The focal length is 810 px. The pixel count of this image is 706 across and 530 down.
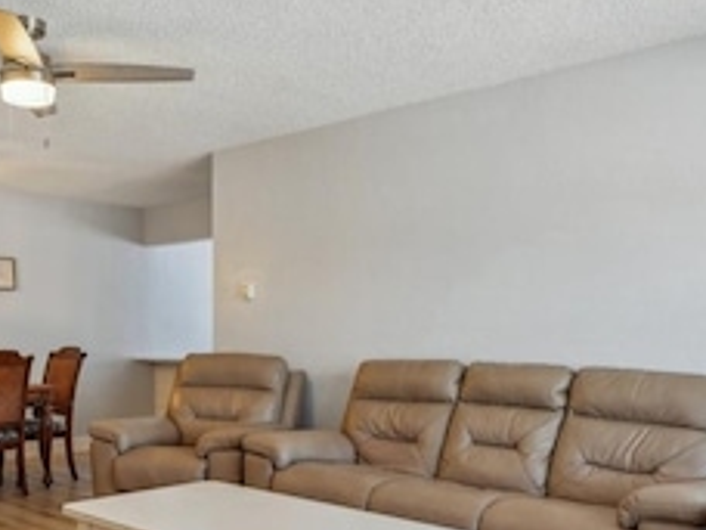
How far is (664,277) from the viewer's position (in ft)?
11.9

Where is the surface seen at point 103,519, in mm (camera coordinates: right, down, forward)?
(-829, 844, 2541)

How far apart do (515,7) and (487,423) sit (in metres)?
1.72

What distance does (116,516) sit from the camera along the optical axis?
8.43 ft

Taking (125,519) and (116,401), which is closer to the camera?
(125,519)

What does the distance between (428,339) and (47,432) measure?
2.77m

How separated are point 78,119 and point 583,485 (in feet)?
10.5

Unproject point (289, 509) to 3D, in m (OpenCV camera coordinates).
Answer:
(-0.23, 0.87, 2.77)

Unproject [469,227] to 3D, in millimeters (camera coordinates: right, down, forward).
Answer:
(562, -161, 4269)

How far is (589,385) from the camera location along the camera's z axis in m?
3.51

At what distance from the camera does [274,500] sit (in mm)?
2921

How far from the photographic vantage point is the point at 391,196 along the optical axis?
4.60 m

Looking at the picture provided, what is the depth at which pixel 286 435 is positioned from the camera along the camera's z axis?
3.85 m

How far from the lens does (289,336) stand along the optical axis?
16.7ft

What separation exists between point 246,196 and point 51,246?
8.42ft

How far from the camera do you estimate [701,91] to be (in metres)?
3.58

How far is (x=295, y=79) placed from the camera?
3981 millimetres

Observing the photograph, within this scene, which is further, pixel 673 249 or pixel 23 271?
pixel 23 271

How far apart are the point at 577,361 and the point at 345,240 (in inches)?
61.1

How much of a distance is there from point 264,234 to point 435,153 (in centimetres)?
134

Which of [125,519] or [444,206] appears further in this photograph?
[444,206]

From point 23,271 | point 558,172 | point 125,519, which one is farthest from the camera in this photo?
point 23,271

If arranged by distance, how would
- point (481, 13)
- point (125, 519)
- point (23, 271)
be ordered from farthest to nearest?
point (23, 271), point (481, 13), point (125, 519)
